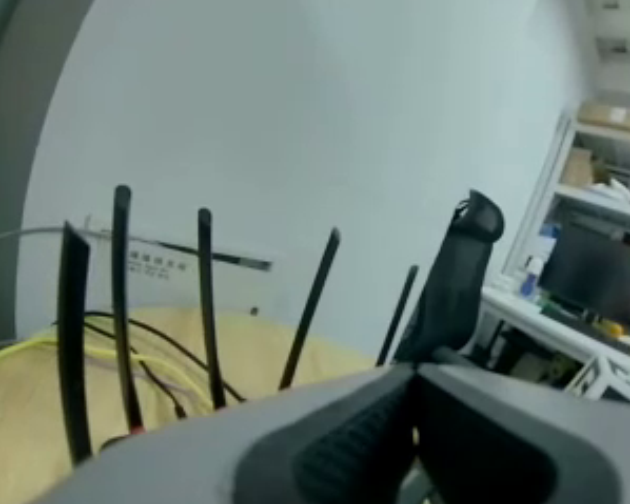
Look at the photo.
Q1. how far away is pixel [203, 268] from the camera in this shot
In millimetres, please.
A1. 239 mm

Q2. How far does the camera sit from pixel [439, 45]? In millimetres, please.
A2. 561 mm

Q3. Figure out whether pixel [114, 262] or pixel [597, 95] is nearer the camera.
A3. pixel [114, 262]

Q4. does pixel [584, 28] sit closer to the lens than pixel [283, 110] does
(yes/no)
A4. no

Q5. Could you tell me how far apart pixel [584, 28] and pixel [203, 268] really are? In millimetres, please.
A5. 2339 mm

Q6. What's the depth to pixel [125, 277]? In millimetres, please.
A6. 193 mm

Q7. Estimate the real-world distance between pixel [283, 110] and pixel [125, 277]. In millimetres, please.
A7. 387 mm

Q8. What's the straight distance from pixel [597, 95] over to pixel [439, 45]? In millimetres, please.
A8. 2118 mm

